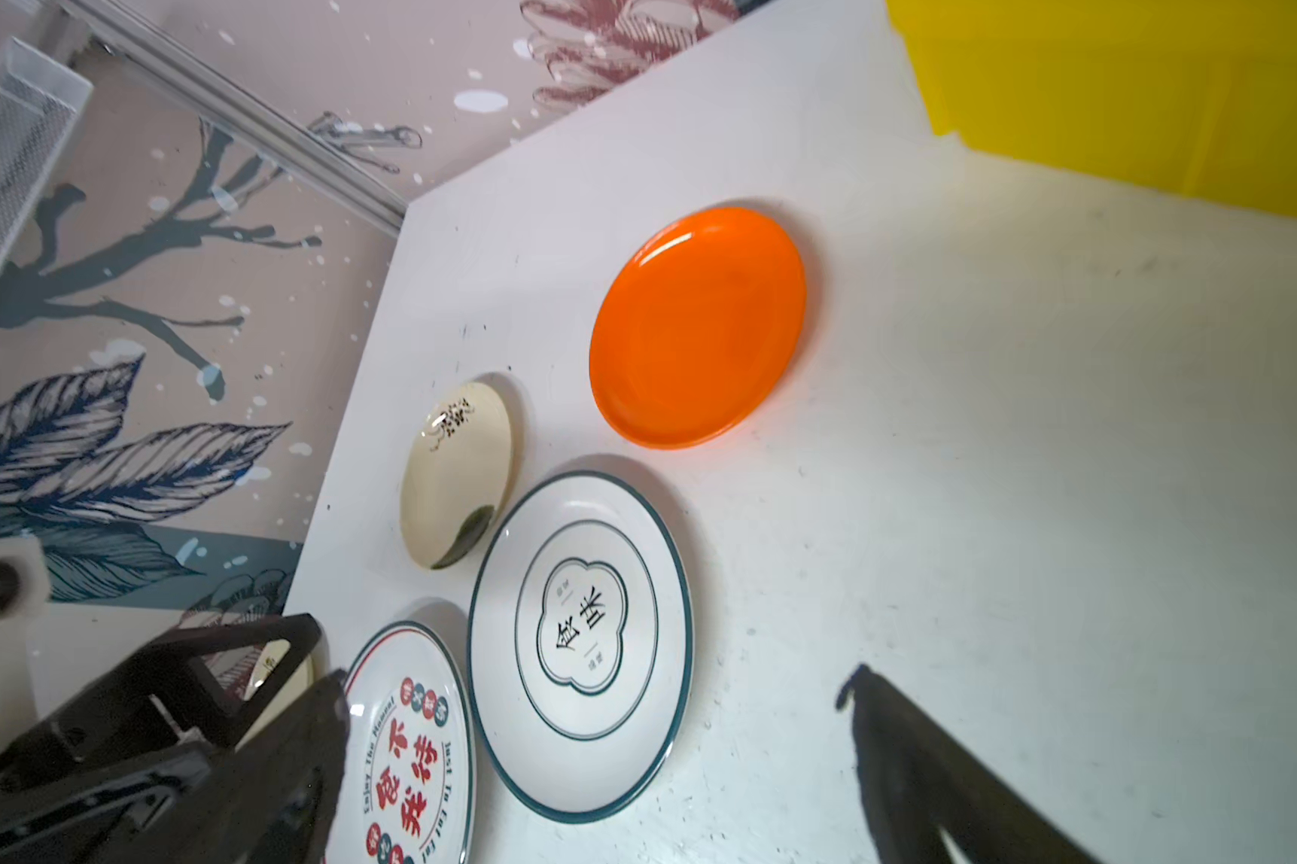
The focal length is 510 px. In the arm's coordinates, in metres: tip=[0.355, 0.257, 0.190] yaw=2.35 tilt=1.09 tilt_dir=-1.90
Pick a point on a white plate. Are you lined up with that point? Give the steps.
White plate: pixel (581, 626)
Where the gripper would land if lowered vertically: (869, 691)
Gap right in the image ≈ -0.164 m
Gap up in the image ≈ 0.032 m
Image right, in the arm's axes = (cos(yaw), sin(yaw)) = (cos(2.35), sin(2.35)) = (-0.703, 0.711)
Image up, in the arm's axes = (-sin(yaw), cos(yaw)) = (-0.711, -0.703)
Move = gap right × image right + gap up × image up = -0.164 × (-0.703, 0.711) + 0.032 × (-0.711, -0.703) = (0.093, -0.139) m
Goal = tip + move = (0.355, 0.257) + (0.093, -0.139) = (0.448, 0.118) m
Length of the move = √(0.093² + (-0.139)²) = 0.167 m
Lined up (within 0.02 m)? 0.167 ≥ 0.02, so no
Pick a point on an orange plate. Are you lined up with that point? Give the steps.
Orange plate: pixel (701, 315)
Where the gripper would land if lowered vertically: (869, 691)
Gap right in the image ≈ -0.056 m
Gap up in the image ≈ 0.203 m
Image right, in the arm's axes = (cos(yaw), sin(yaw)) = (cos(2.35), sin(2.35)) = (-0.703, 0.711)
Image up, in the arm's axes = (-sin(yaw), cos(yaw)) = (-0.711, -0.703)
Move = gap right × image right + gap up × image up = -0.056 × (-0.703, 0.711) + 0.203 × (-0.711, -0.703) = (-0.105, -0.183) m
Goal = tip + move = (0.355, 0.257) + (-0.105, -0.183) = (0.250, 0.074) m
Length of the move = √((-0.105)² + (-0.183)²) = 0.211 m
Lined up (within 0.02 m)? 0.211 ≥ 0.02, so no
